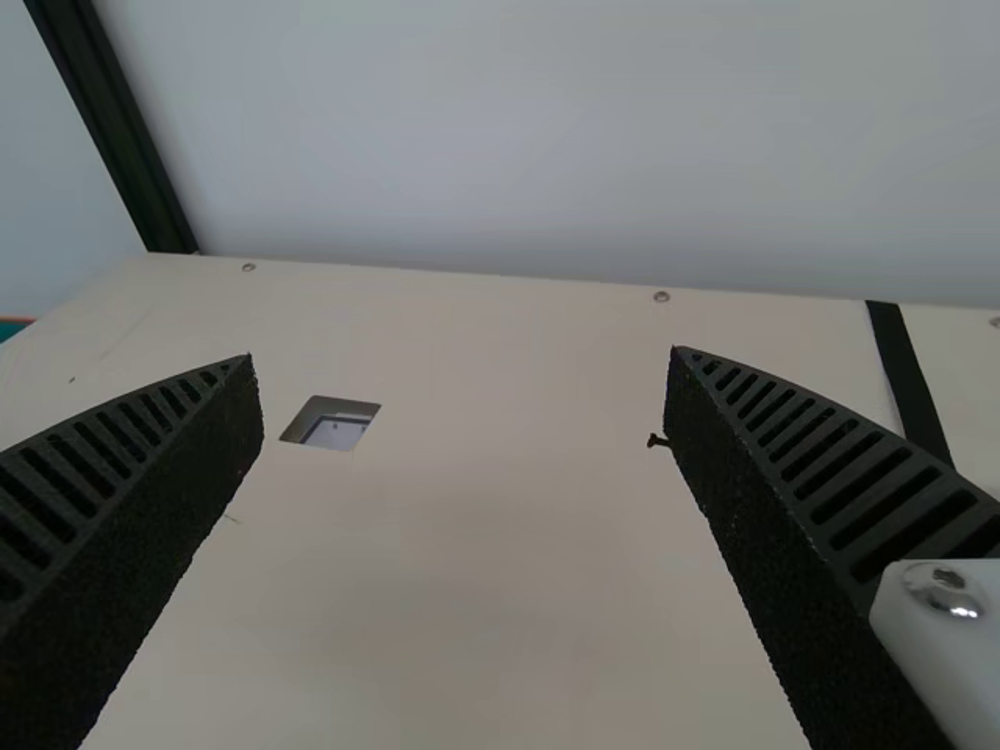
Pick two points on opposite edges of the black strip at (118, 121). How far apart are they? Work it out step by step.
Real span ≈ 5.5 cm
Edges: (92, 135), (139, 111)
Apparent span = √((139 - 92)² + (135 - 111)²) = 53 px
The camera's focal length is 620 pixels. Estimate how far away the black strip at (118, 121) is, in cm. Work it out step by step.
Distance from the camera = focal length × real span / apparent span = 620 × 5.5 / 53 = 64.3 cm
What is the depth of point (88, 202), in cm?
73.9
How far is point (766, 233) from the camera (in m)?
0.547
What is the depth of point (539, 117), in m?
0.547
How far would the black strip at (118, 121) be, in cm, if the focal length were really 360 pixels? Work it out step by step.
Distance from the camera = focal length × real span / apparent span = 360 × 5.5 / 53 = 37.4 cm
